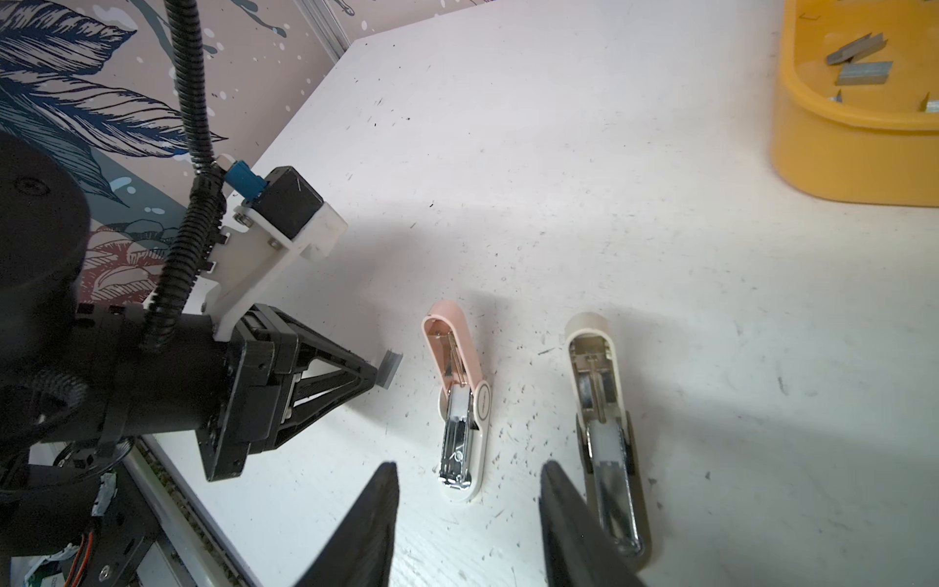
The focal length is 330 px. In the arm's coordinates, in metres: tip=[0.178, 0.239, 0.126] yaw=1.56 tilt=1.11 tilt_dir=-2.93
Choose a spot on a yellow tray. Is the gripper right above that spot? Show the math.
Yellow tray: at (856, 149)
Where the gripper would land: (550, 499)
Error right in the image ≈ 0.182 m
Error up in the image ≈ 0.133 m
Image right, in the arm's axes = (cos(yaw), sin(yaw)) = (cos(1.56), sin(1.56)) = (0.011, 1.000)
Image up, in the arm's axes = (-sin(yaw), cos(yaw)) = (-1.000, 0.011)
Move = error right × image right + error up × image up = 0.182 × (0.011, 1.000) + 0.133 × (-1.000, 0.011) = (-0.131, 0.183) m
Target = tip + move = (0.178, 0.239) + (-0.131, 0.183) = (0.047, 0.422) m
Length of the move = √((-0.131)² + 0.183²) = 0.225 m
Lined up (within 0.02 m)? 0.225 ≥ 0.02, so no
